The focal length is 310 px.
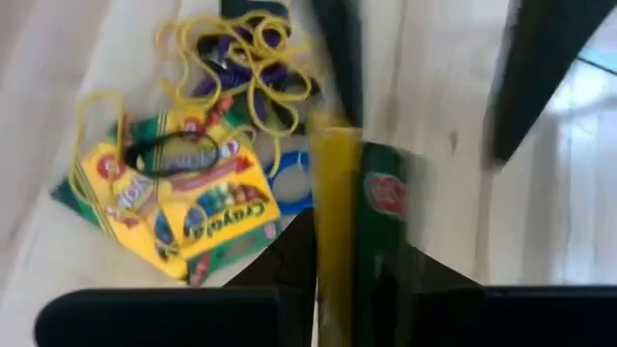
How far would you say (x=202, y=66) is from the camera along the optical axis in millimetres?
223

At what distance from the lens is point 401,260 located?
6.8 cm

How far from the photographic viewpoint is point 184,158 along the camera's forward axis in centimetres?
20.9

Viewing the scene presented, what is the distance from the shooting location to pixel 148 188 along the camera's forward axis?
211 mm

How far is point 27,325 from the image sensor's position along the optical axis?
19.6 centimetres

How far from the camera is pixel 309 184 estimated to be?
25.0 centimetres

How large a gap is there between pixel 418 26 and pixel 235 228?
0.248m

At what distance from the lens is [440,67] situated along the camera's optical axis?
0.296 m

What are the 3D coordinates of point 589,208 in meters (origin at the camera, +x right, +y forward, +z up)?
(0.294, 0.324, -0.037)

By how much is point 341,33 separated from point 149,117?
18.1cm

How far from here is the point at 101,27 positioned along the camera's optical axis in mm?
226

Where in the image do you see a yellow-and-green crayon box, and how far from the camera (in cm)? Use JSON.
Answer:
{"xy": [362, 194], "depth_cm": 7.8}

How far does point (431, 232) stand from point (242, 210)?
166mm

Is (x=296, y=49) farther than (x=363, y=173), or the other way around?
(x=296, y=49)

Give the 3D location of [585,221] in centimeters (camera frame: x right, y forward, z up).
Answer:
(28.7, 32.1, -5.0)

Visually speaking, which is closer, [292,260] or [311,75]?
[292,260]

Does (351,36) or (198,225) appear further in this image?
(198,225)

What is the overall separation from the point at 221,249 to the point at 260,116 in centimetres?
9.8
